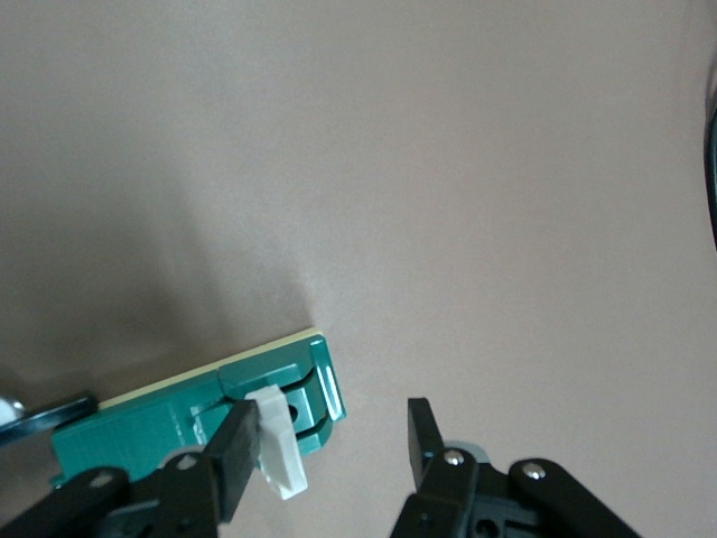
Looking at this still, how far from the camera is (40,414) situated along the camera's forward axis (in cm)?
17.3

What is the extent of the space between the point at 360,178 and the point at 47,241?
6.09 inches

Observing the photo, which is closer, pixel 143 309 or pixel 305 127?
pixel 143 309

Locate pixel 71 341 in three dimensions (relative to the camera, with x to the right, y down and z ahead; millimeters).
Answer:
(-134, 33, 198)

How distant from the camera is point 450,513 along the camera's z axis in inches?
3.49

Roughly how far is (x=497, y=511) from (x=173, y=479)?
0.081 meters

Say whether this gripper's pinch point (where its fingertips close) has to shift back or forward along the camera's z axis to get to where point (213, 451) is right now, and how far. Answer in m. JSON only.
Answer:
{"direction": "back", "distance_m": 0.039}

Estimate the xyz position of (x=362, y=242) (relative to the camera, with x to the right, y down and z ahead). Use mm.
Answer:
(1, -16, 243)

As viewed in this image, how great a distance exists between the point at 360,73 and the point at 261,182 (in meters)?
0.085

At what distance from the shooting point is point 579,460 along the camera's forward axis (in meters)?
0.293

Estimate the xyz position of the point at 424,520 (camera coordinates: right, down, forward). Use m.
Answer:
(0.013, 0.050, 0.087)

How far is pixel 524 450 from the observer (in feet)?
0.914

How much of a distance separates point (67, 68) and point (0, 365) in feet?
0.451

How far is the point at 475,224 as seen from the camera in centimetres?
26.7

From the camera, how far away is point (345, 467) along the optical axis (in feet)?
0.787

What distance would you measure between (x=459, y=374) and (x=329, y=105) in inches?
6.85

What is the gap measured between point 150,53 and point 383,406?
220 millimetres

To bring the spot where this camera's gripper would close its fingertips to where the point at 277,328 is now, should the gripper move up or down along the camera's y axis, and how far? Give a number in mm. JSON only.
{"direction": "up", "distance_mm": 29}

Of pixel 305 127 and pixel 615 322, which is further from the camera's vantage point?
pixel 615 322

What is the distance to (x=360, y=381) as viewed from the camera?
0.796ft

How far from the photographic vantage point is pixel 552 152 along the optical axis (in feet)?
0.937

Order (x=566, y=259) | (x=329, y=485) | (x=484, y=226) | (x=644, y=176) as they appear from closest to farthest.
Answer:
(x=329, y=485), (x=484, y=226), (x=566, y=259), (x=644, y=176)

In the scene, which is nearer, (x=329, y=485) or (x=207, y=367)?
(x=207, y=367)

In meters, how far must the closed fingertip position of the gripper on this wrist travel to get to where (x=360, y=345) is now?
0.082

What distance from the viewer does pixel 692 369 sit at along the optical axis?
327 millimetres

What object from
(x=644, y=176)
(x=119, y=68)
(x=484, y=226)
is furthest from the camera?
(x=644, y=176)

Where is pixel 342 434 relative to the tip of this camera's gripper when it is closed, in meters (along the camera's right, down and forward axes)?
(0.000, 0.031, 0.076)
